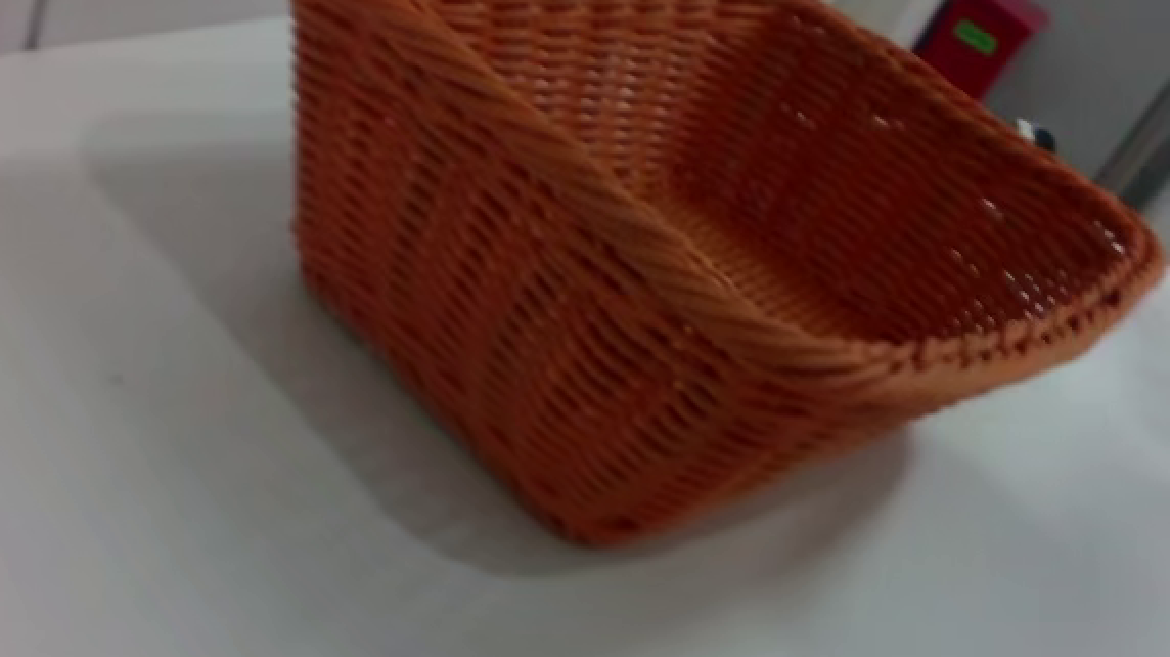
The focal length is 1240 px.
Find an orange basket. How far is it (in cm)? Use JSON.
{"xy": [676, 238], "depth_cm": 24.8}
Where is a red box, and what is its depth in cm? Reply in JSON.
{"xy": [991, 19], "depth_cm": 250.1}
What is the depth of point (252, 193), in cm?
39.0
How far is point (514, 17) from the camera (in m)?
0.403
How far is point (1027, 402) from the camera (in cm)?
53.7
